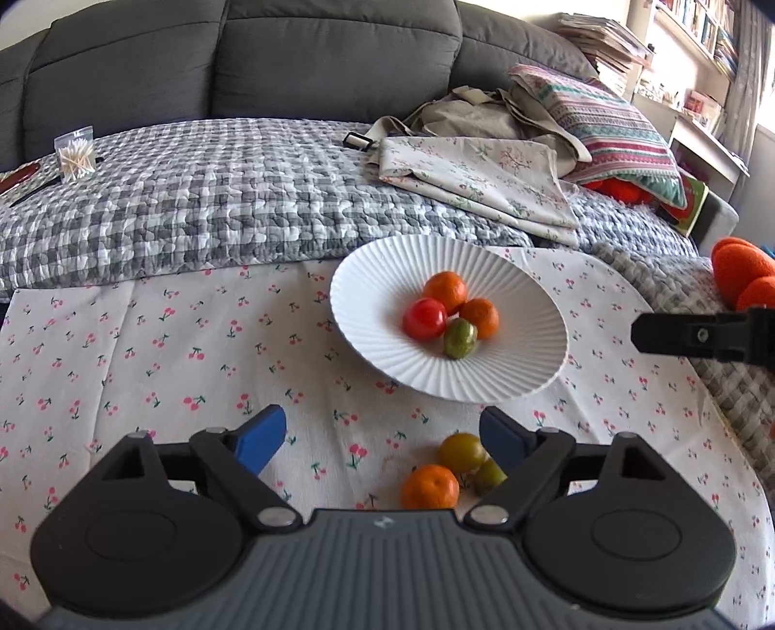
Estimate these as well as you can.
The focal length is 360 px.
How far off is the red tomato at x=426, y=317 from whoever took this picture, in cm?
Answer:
The red tomato at x=426, y=317 sits about 30.1 centimeters away.
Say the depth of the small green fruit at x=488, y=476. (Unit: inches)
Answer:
Roughly 8.5 inches.
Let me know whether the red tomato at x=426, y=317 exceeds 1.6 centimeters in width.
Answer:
yes
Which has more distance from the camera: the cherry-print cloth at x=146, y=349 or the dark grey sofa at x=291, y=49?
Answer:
The dark grey sofa, by depth.
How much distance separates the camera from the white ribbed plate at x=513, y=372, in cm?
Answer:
Approximately 27.3 centimeters.
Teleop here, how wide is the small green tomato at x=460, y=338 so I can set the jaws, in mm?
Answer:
I'd estimate 28 millimeters.
